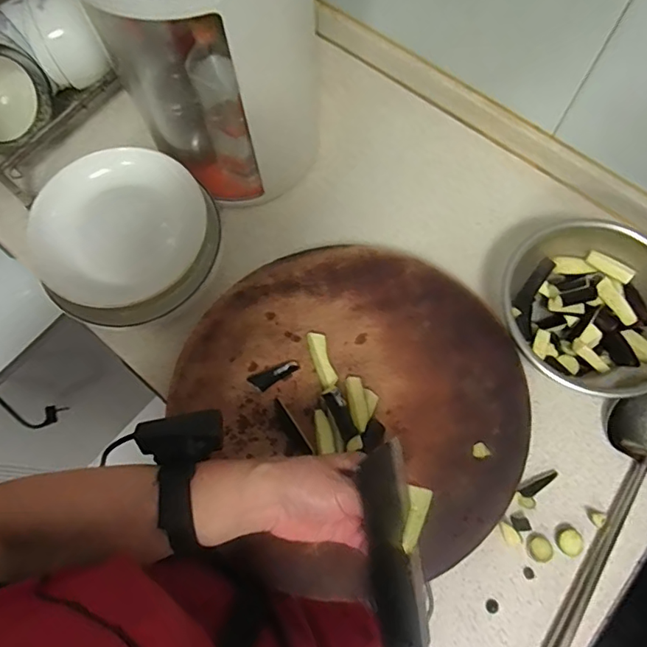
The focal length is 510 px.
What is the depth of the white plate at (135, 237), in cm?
59.3
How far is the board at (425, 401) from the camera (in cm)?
58.0
